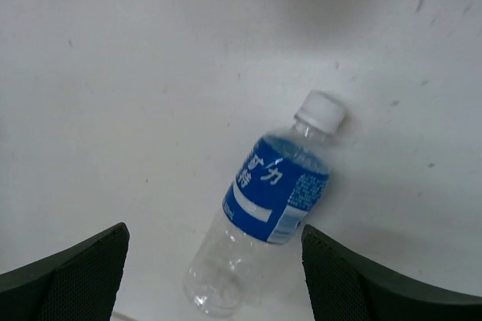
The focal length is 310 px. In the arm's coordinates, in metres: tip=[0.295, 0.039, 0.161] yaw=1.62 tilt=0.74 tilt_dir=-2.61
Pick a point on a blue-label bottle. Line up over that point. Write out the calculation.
Blue-label bottle: pixel (271, 199)
Spot straight below the gripper: (261, 195)
Gap right in the picture ≈ 0.007 m
Gap up in the picture ≈ -0.002 m
Picture right, in the arm's axes = (cos(yaw), sin(yaw)) = (cos(1.62), sin(1.62)) = (-0.049, 0.999)
Picture up, in the arm's axes = (-sin(yaw), cos(yaw)) = (-0.999, -0.049)
Move = gap right · picture right + gap up · picture up = 0.007 · (-0.049, 0.999) + (-0.002) · (-0.999, -0.049) = (0.002, 0.007) m
New position = tip + move = (0.295, 0.039) + (0.002, 0.007) = (0.297, 0.046) m
Distance to move = √(0.002² + 0.007²) = 0.007 m
Lined up to begin with (within 0.02 m)? 0.007 < 0.02, so yes
